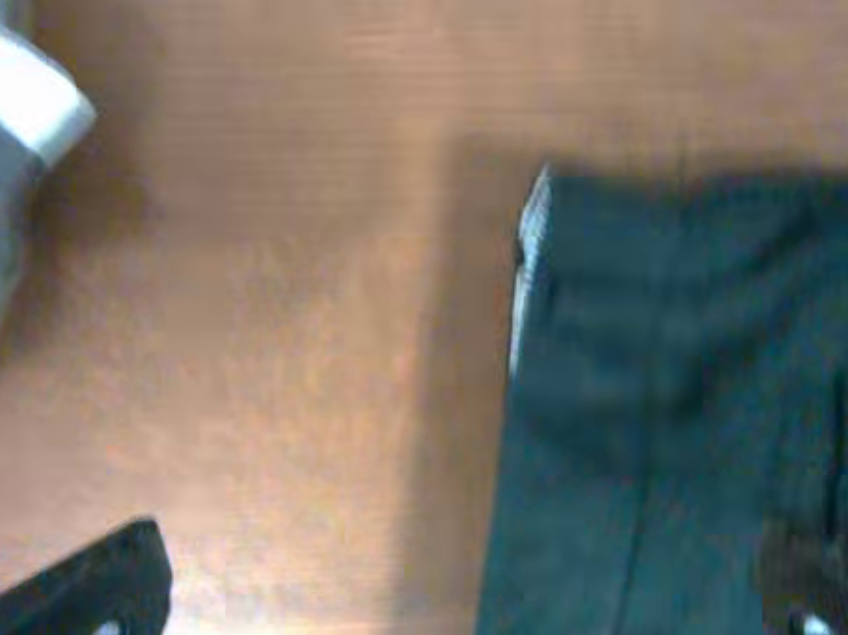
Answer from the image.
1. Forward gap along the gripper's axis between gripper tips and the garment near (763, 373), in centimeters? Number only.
10.6
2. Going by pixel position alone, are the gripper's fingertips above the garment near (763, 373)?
no
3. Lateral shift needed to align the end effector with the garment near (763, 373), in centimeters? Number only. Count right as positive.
10.1
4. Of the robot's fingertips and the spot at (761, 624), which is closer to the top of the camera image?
the robot's fingertips
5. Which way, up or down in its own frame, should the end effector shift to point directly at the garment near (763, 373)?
down
